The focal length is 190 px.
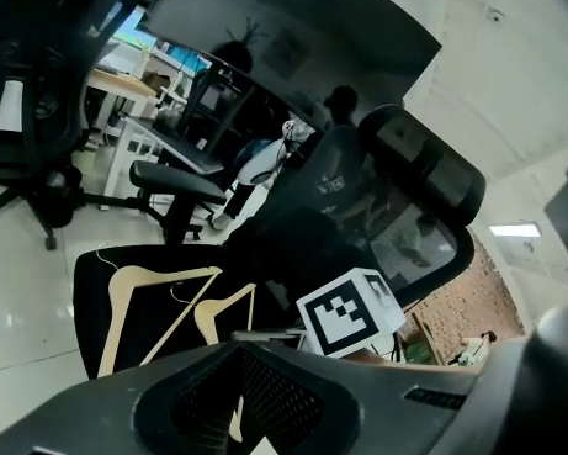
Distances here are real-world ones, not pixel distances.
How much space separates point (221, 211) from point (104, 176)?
3.501ft

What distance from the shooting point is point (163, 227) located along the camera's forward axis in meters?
1.03

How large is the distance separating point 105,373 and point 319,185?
0.62 meters

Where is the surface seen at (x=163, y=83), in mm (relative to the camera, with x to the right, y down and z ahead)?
(-1160, -1559, 1429)

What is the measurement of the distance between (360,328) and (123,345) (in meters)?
0.34

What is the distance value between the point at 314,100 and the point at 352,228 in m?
0.50

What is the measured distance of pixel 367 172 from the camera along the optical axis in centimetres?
50.4

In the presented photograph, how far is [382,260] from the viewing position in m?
0.47

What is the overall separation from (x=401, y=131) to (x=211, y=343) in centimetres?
66.9

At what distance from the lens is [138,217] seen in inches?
38.47

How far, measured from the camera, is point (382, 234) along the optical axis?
478 mm

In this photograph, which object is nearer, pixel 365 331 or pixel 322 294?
pixel 365 331

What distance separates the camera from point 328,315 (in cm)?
15.9

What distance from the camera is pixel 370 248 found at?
479 mm

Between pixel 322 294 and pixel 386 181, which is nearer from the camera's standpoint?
pixel 322 294

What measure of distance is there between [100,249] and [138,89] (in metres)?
0.78

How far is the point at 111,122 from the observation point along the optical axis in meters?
1.22

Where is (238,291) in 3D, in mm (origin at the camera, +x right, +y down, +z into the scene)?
(-128, 186, 507)

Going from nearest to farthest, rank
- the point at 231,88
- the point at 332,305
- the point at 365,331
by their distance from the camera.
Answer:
the point at 365,331, the point at 332,305, the point at 231,88

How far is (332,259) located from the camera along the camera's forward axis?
495 millimetres

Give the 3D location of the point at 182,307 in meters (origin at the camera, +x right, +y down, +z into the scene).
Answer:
(-0.211, 0.172, 0.335)

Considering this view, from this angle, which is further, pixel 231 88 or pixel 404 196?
pixel 231 88

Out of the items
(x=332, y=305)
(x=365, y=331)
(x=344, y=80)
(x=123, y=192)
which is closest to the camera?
(x=365, y=331)
